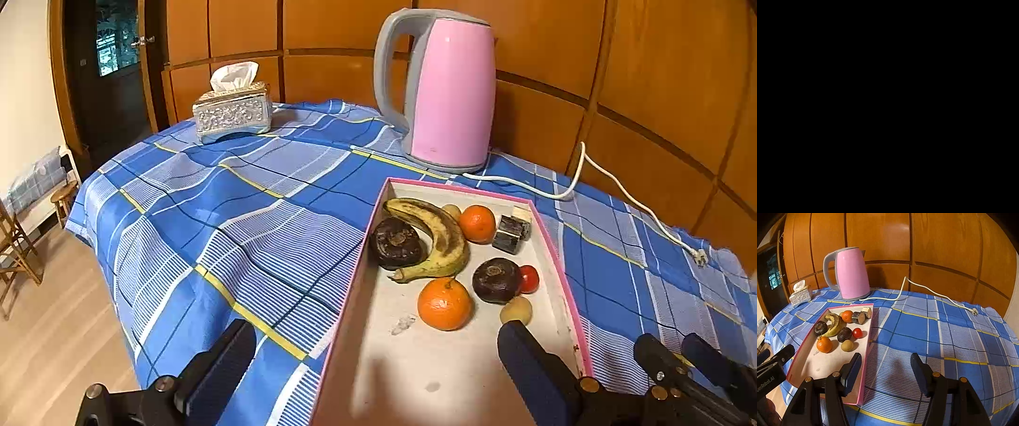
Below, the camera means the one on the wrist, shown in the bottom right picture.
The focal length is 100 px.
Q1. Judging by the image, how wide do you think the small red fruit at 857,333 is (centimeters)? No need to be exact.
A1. around 3cm

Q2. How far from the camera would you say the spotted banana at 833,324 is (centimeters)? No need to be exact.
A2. around 26cm

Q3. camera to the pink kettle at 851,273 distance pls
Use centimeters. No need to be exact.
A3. around 35cm

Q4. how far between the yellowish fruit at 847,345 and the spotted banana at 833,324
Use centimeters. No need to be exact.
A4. around 10cm

